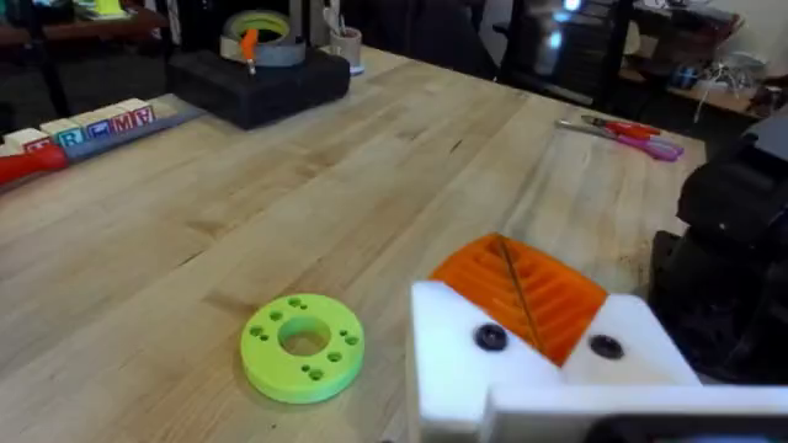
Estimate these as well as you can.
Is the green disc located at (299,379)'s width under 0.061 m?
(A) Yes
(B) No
(B)
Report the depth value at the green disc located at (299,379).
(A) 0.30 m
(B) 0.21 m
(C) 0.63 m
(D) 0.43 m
(A)
